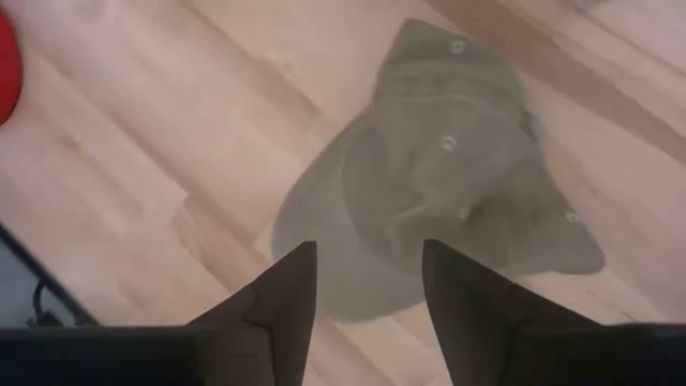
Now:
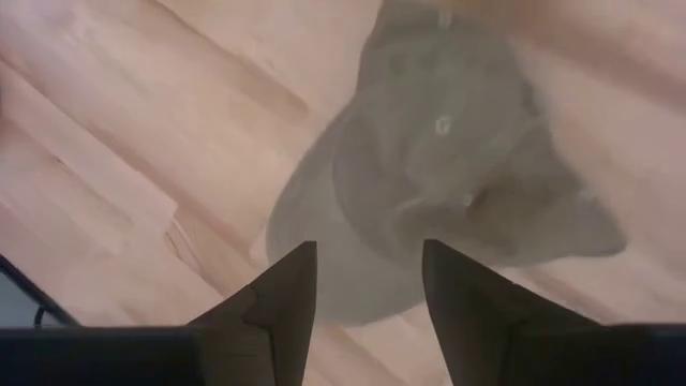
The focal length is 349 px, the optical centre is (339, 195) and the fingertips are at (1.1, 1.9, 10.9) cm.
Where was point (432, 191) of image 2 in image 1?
[434, 202]
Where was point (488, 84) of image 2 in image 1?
[492, 109]
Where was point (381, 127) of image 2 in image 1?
[391, 139]
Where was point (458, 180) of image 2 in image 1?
[458, 194]
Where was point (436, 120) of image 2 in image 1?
[443, 138]
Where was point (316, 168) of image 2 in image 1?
[325, 171]
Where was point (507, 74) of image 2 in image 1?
[510, 102]
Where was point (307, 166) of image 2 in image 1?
[316, 168]
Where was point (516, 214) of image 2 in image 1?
[507, 230]
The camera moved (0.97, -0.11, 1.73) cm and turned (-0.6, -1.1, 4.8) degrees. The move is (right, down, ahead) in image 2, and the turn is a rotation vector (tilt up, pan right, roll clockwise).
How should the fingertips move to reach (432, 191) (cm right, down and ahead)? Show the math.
Match in image 1: (434, 202)
Lens distortion: small
Without the rotation = (434, 202) rotated by (0.6, 1.1, -4.8) degrees = (441, 190)
Disparity in x = 441 - 432 = 9 px, too small to triangulate
Depth by eye: about 18.6 cm
Right of the camera = (x - centre x) * depth / focal length = (432 - 339) * 18.6 / 349 = 5.0 cm
Down from the camera = (y - centre y) * depth / focal length = (191 - 195) * 18.6 / 349 = -0.2 cm
From the fingertips = (right, down, depth) - fingertips = (5.0, -0.2, 18.6) - (1.1, 1.9, 10.9) = (3.9, -2.1, 7.7) cm
Between the fingers? no
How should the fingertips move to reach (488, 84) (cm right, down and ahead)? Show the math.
Match in image 1: (492, 109)
Lens distortion: small
Without the rotation = (492, 109) rotated by (0.6, 1.1, -4.8) degrees = (492, 91)
Disparity in y = 91 - 84 = 7 px, too small to triangulate
Depth by eye: about 18.3 cm
Right of the camera = (x - centre x) * depth / focal length = (488 - 339) * 18.3 / 349 = 7.8 cm
Down from the camera = (y - centre y) * depth / focal length = (84 - 195) * 18.3 / 349 = -5.8 cm
From the fingertips = (right, down, depth) - fingertips = (7.8, -5.8, 18.3) - (1.1, 1.9, 10.9) = (6.7, -7.7, 7.4) cm
Between the fingers? no
